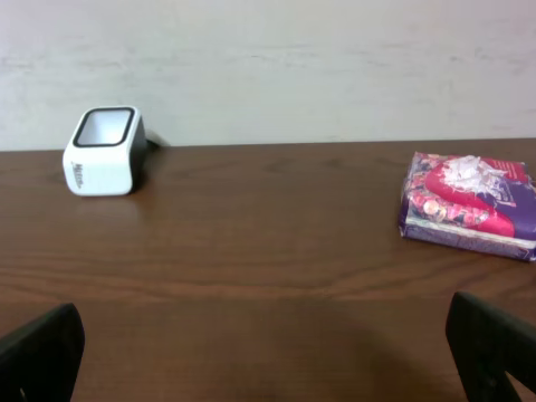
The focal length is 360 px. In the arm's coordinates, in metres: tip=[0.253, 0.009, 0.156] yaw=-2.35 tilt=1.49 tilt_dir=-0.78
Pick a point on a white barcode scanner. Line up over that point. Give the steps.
White barcode scanner: pixel (102, 160)
Spot straight below the gripper: below the picture
Offset right in the picture: about -0.197 m
Offset up in the picture: about 0.345 m
Picture right, in the arm's axes = (cos(yaw), sin(yaw)) = (cos(-2.35), sin(-2.35)) = (-0.703, -0.711)
Picture up, in the arm's axes = (-sin(yaw), cos(yaw)) = (0.711, -0.703)
Move = offset right * picture right + offset up * picture up = -0.197 * (-0.703, -0.711) + 0.345 * (0.711, -0.703) = (0.384, -0.102) m
New position = tip + move = (0.253, 0.009) + (0.384, -0.102) = (0.637, -0.093) m
Length of the move = sqrt(0.384^2 + (-0.102)^2) = 0.397 m
Lined up already (within 0.02 m)? 0.397 >= 0.02, so no
